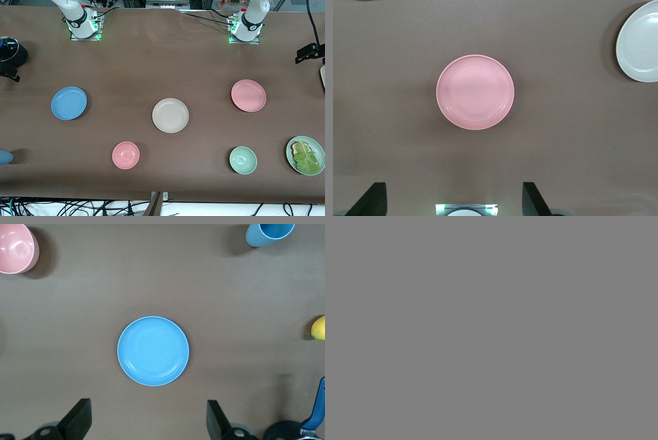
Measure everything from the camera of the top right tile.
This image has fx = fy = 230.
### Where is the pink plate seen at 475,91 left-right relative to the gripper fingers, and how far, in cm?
right 2.4

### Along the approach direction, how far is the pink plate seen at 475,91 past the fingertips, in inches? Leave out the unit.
17.6

